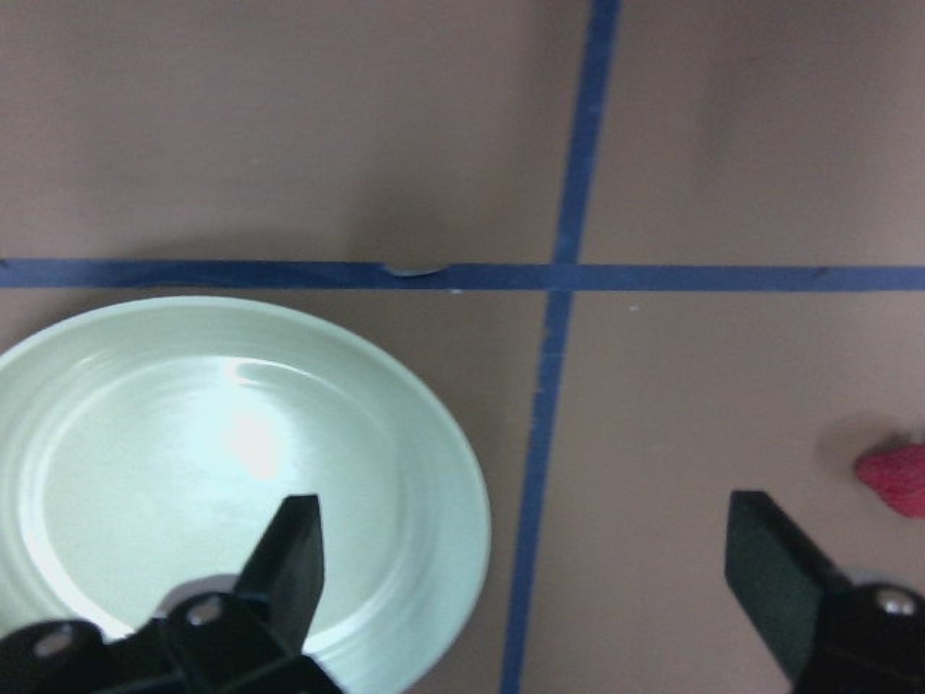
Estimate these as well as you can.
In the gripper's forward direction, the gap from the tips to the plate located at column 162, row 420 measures 62 millimetres.
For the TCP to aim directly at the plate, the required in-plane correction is 115 millimetres left and 1 millimetre up.
